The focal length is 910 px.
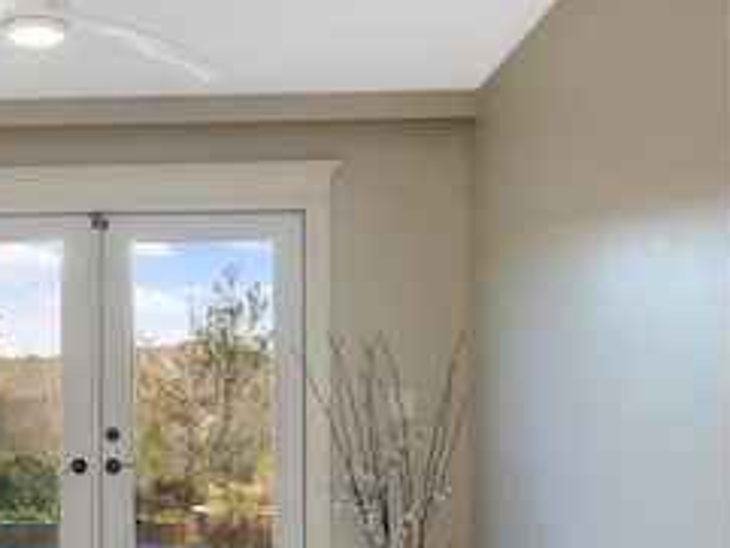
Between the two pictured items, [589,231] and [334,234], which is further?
[334,234]

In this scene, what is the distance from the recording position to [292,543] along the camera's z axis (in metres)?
3.85

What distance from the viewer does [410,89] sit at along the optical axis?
13.1 ft

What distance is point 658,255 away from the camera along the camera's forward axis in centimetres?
253

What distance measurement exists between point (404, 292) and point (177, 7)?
1622mm

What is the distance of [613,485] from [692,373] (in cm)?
52

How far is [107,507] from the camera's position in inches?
147

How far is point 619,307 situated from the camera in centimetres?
273

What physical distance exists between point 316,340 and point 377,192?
686 mm

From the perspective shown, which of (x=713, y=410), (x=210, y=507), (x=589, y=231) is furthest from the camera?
(x=210, y=507)

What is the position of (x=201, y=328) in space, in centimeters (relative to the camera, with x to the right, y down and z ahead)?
(-72, 24, 393)

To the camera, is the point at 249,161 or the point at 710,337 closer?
the point at 710,337

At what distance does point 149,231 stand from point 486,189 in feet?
4.59

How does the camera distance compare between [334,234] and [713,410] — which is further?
[334,234]

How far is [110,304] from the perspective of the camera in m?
3.86

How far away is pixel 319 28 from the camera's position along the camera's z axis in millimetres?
3262

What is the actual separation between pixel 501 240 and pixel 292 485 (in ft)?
4.30

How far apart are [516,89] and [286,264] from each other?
113 centimetres

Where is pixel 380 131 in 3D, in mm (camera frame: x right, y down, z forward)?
(28, -592, 4125)

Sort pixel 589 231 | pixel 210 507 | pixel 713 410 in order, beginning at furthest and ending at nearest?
pixel 210 507 → pixel 589 231 → pixel 713 410

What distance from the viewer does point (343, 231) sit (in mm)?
4052

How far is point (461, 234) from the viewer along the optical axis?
4141mm

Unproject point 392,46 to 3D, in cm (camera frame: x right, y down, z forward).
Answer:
(6, -79, 349)
